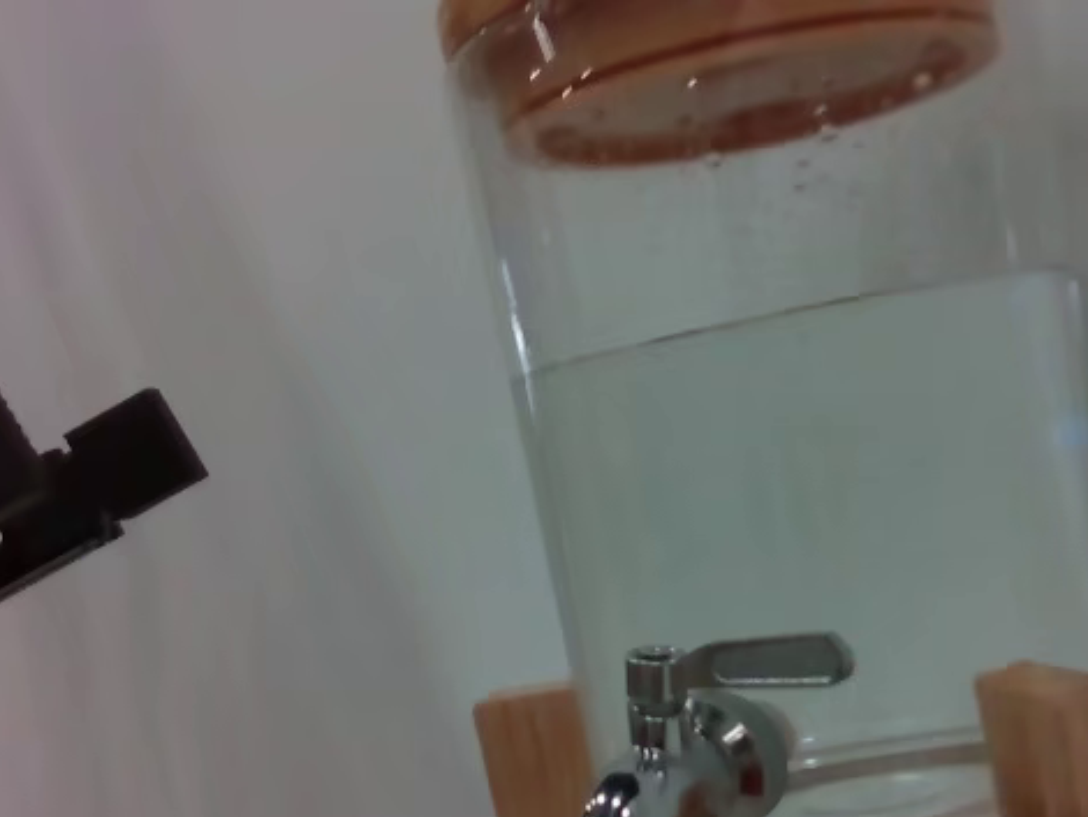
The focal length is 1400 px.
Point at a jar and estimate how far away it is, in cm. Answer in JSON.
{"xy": [790, 313], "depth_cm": 31.9}
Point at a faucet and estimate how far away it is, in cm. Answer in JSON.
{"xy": [660, 797], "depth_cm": 30.9}
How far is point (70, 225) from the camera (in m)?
1.036
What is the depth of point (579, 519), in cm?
34.8
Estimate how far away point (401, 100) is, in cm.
73.0
